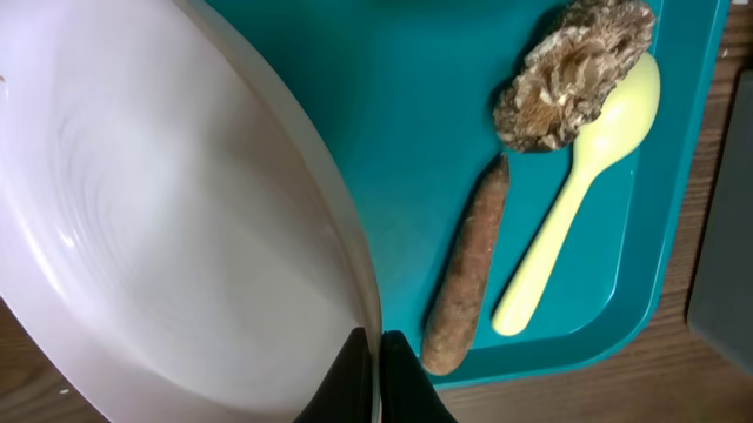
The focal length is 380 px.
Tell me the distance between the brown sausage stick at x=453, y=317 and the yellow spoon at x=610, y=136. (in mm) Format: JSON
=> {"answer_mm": 113}
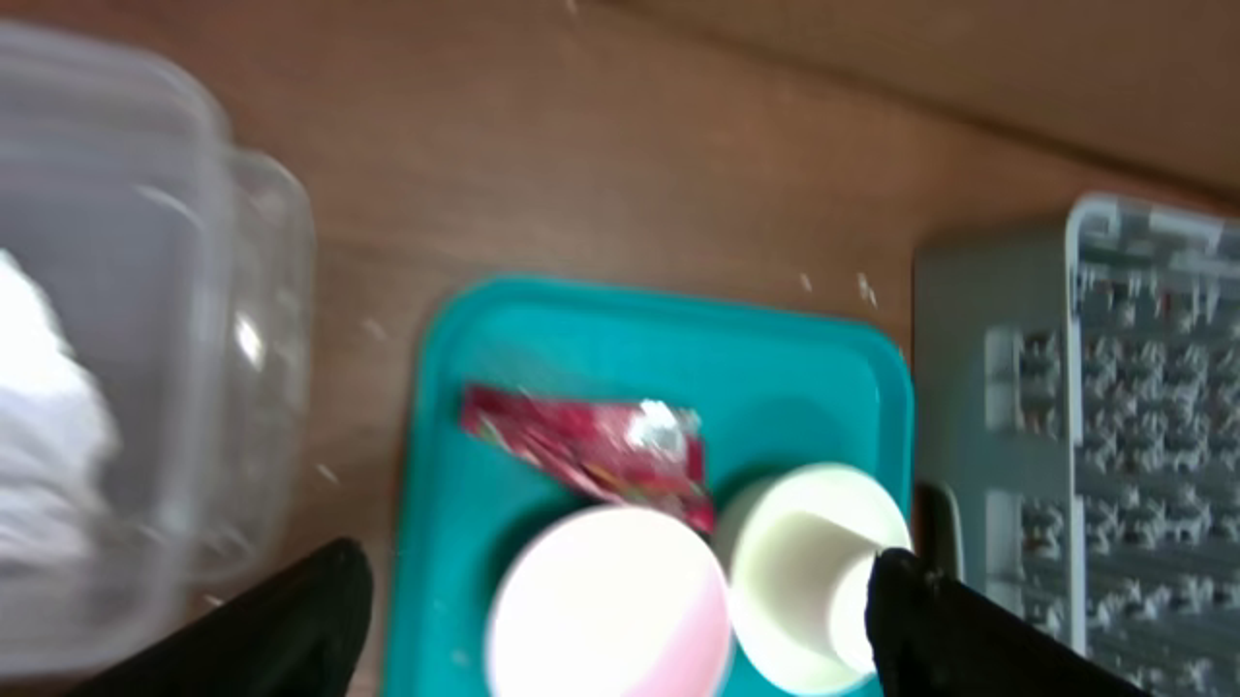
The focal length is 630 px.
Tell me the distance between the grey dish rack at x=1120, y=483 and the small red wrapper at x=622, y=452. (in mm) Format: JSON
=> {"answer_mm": 401}
